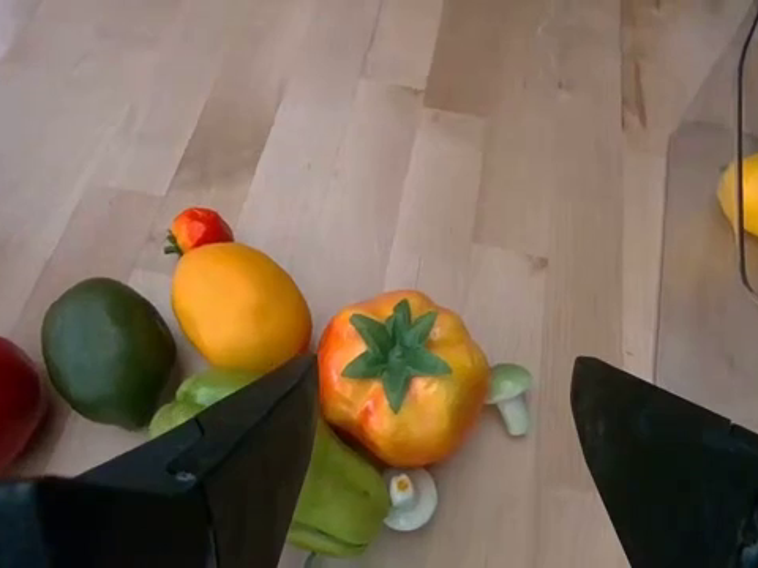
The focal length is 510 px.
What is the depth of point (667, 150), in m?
0.358
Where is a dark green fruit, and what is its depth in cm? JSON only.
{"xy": [108, 351], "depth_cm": 22.6}
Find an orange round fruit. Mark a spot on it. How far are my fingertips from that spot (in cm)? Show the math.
Where the fingertips would meet: at (451, 378), depth ≈ 11.0 cm
Orange round fruit: at (239, 305), depth ≈ 23.0 cm
Forward = object depth - fingertip depth = 23.0 - 11.0 = 12.0 cm
Right of the fingertips ≈ -8.4 cm
Down from the fingertips ≈ -1.2 cm
Straight-line distance = √(forward² + right² + down²) = √(12.0² + (-8.4)² + (-1.2)²) = 14.7 cm
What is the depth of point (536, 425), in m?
0.273
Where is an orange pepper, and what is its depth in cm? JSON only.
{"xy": [400, 376], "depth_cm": 21.3}
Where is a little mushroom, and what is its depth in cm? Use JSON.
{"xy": [509, 392], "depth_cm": 25.4}
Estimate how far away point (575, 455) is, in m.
0.268
